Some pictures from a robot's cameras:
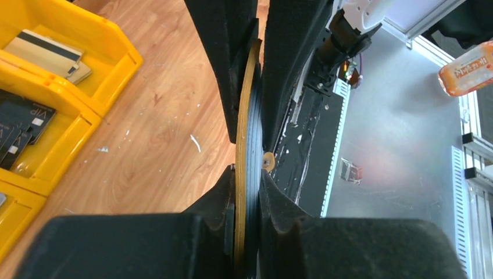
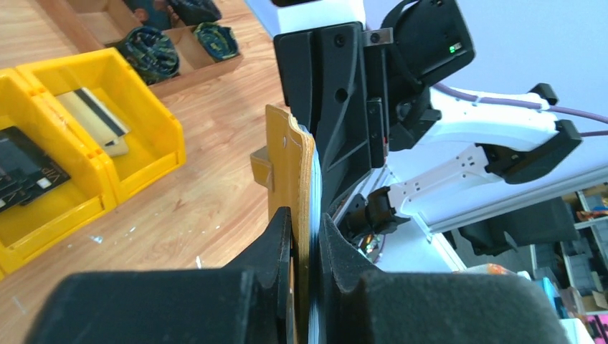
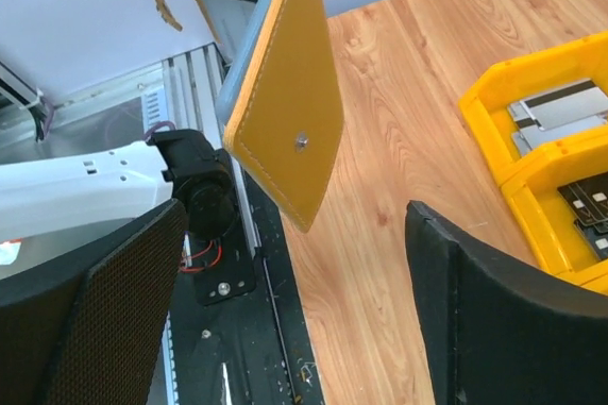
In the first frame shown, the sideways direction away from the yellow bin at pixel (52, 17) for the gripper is right.
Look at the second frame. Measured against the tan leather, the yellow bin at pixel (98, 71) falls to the left in the image.
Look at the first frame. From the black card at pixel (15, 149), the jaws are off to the right as seen in the photo.
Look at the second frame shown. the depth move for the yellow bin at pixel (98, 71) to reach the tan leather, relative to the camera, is closer
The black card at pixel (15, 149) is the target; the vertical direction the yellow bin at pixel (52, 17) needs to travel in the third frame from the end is down.
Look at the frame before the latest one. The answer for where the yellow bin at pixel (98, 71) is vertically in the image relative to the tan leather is up.
